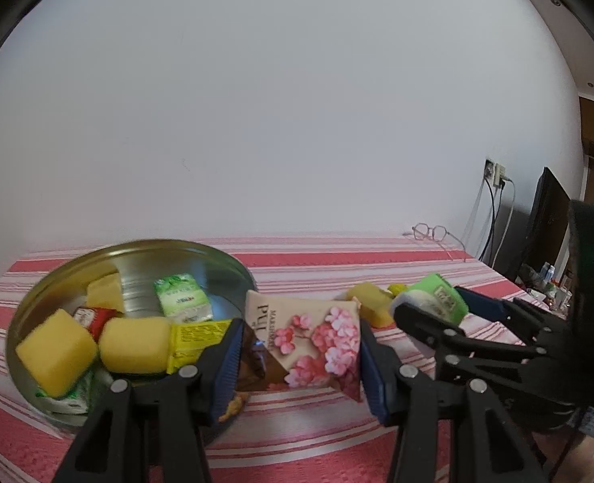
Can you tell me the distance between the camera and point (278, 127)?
1.479 ft

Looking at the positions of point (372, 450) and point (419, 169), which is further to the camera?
point (419, 169)

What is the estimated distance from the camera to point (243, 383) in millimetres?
92

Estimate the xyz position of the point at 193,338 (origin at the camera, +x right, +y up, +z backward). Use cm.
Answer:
(-9.2, -8.5, -19.3)

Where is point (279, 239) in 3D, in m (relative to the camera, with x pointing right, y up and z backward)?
(-0.036, 0.004, -0.508)

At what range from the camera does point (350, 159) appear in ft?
1.713

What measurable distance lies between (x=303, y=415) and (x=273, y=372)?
10.8 cm

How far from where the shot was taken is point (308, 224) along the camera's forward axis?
0.556 m

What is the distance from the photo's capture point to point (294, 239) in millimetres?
517

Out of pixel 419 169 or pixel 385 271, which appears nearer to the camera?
pixel 385 271

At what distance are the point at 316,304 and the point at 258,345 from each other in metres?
0.032

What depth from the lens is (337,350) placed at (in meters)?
0.095

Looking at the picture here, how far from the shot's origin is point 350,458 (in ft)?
0.403

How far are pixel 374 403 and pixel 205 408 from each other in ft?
0.183

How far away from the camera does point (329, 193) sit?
1.773 ft

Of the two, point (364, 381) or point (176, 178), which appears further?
point (176, 178)

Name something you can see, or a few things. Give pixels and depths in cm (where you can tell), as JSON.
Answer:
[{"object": "green tissue pack", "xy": [182, 298], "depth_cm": 23.3}, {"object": "round tin", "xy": [39, 288]}, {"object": "pink floral packet", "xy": [314, 341], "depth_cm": 9.8}, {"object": "dark monitor", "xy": [547, 220]}]

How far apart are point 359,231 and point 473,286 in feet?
1.009
